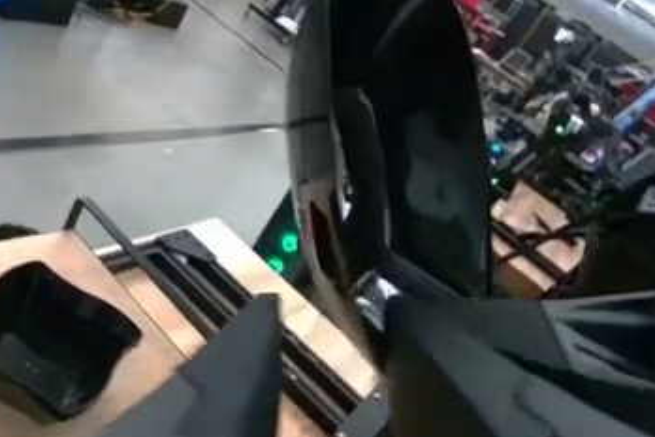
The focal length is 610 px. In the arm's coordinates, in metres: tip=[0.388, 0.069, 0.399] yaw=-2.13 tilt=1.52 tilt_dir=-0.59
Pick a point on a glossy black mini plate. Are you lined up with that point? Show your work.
Glossy black mini plate: pixel (405, 104)
Where the gripper would land, going straight down: (342, 328)
Offset right in the image: about -0.003 m
Offset up in the image: about 0.042 m
Image right, in the arm's axes = (cos(yaw), sin(yaw)) = (cos(-2.13), sin(-2.13)) = (-0.531, -0.848)
Image up, in the arm's axes = (-sin(yaw), cos(yaw)) = (0.848, -0.531)
Move = offset right * image right + offset up * image up = -0.003 * (-0.531, -0.848) + 0.042 * (0.848, -0.531) = (0.037, -0.020) m
Goal = tip + move = (0.388, 0.069) + (0.037, -0.020) = (0.425, 0.049) m
Distance to move = sqrt(0.037^2 + (-0.020)^2) = 0.042 m
Lined up (within 0.02 m)? 0.042 >= 0.02, so no
